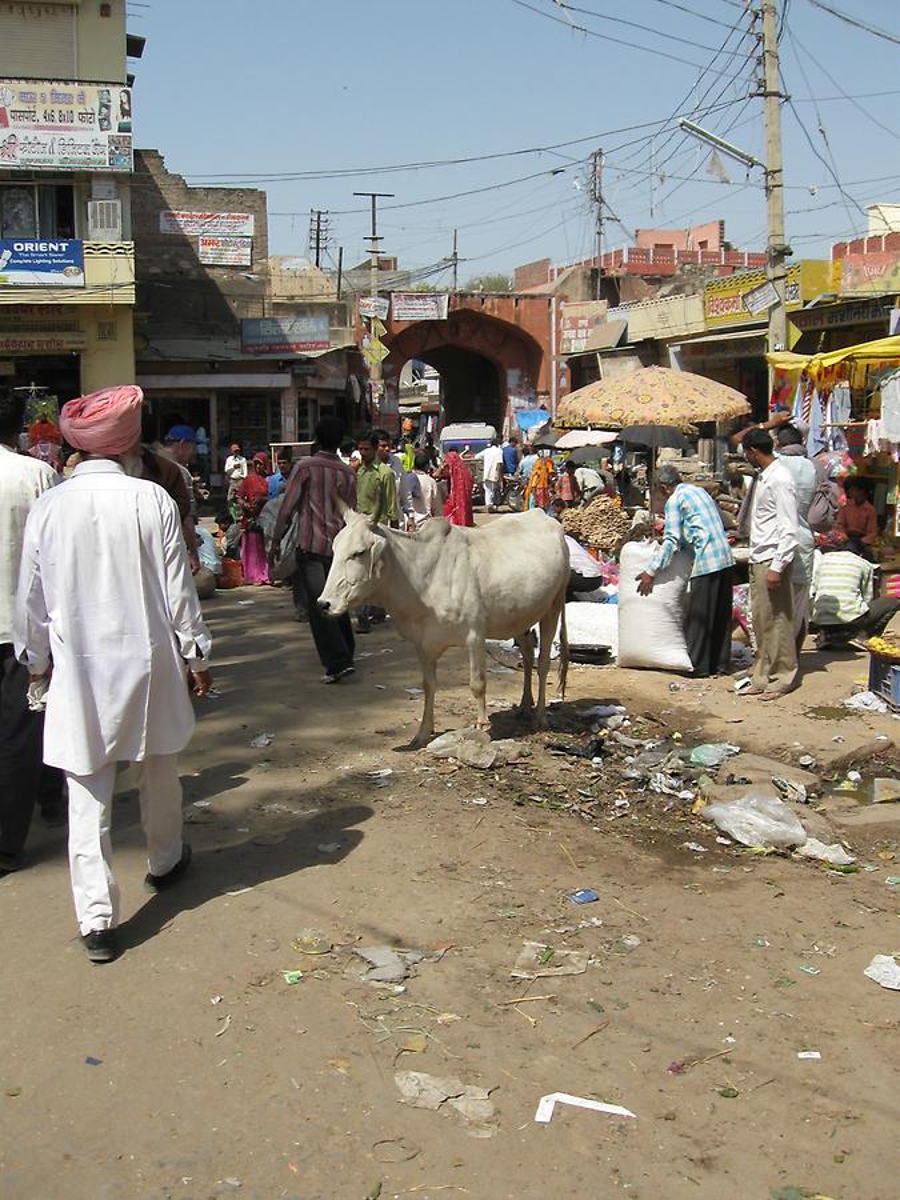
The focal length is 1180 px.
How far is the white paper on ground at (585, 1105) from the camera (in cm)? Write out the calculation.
Edges: (533, 1117), (634, 1113)
True size ≈ 28.0 cm
Size in the image = √((634 - 533)² + (1117 - 1113)²) = 101 px
Distance from the camera = focal length × true size / size in the image = 1180 × 28.0 / 101 = 327.1 cm
